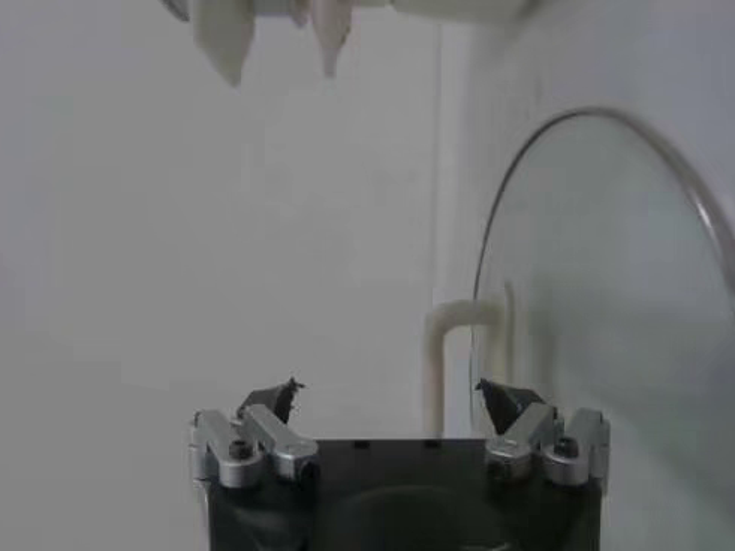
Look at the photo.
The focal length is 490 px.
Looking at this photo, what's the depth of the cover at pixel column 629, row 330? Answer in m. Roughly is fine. roughly 0.20 m
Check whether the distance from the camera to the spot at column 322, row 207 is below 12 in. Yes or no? no
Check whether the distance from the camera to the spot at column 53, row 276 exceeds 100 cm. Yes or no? no
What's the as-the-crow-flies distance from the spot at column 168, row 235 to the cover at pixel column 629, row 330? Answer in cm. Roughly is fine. roughly 52 cm
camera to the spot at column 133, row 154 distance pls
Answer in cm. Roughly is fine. roughly 57 cm
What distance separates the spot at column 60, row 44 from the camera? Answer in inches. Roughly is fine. roughly 22 in
